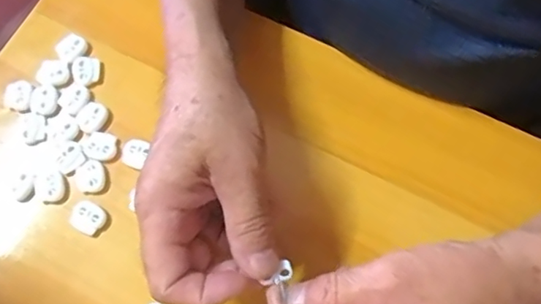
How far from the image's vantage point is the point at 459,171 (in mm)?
361

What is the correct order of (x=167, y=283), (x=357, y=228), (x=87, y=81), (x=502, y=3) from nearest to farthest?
1. (x=167, y=283)
2. (x=502, y=3)
3. (x=357, y=228)
4. (x=87, y=81)

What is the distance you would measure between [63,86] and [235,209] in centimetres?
18.7

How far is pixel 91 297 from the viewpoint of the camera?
0.346 metres

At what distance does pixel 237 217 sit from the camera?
282 millimetres

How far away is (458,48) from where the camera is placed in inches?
13.13

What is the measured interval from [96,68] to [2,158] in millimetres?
89

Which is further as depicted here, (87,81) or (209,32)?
(87,81)

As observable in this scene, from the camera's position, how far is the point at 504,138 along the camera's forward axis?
0.362 m

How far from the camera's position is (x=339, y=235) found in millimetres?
352

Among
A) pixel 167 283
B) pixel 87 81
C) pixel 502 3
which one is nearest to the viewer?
pixel 167 283

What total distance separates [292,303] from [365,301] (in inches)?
1.60

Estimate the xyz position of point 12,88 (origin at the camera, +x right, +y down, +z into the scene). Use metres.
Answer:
(-0.183, -0.045, 0.387)

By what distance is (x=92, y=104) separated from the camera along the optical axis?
383 mm

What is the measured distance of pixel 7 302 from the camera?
33.9 cm

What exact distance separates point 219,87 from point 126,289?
0.488 feet

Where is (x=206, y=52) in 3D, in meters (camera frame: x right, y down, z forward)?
(-0.035, -0.054, 0.299)

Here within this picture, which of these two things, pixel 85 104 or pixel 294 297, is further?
pixel 85 104

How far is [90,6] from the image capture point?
42.0 cm

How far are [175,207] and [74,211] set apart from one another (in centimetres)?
11.6

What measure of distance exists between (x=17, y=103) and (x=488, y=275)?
0.322 metres

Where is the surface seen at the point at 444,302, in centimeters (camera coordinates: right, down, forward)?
(7.7, 6.7, 24.3)
